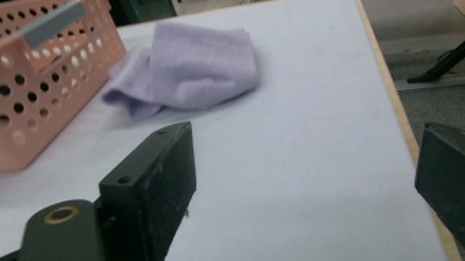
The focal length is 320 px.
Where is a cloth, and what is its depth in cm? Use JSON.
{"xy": [194, 69], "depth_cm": 24.8}
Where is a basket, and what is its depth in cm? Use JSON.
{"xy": [26, 74], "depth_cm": 23.6}
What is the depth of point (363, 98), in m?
0.223
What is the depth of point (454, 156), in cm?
7.9
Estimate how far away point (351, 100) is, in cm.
22.4
